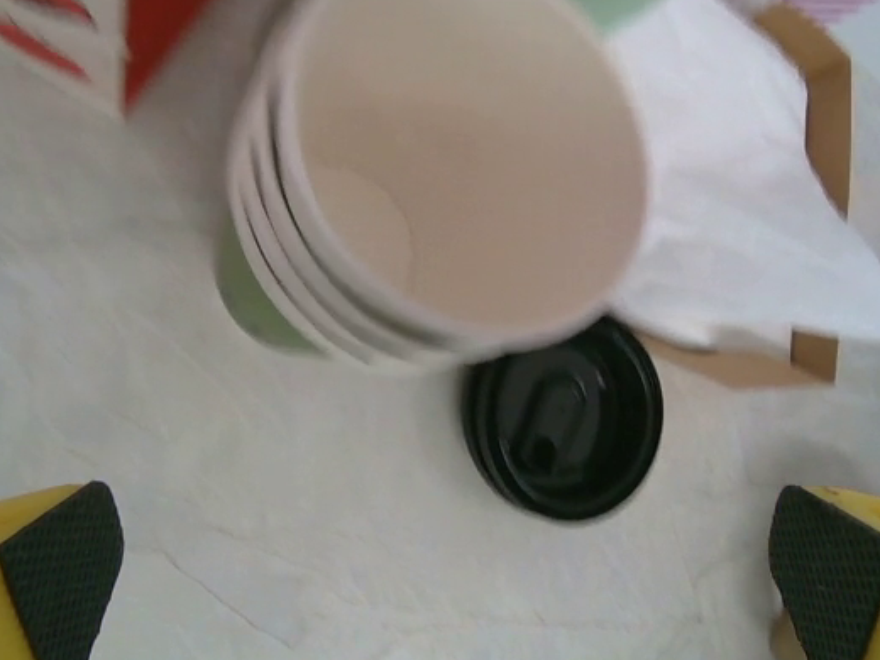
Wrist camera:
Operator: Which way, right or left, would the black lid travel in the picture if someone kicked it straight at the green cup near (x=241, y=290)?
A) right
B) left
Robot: B
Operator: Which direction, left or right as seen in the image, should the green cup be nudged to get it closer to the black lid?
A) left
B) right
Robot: B
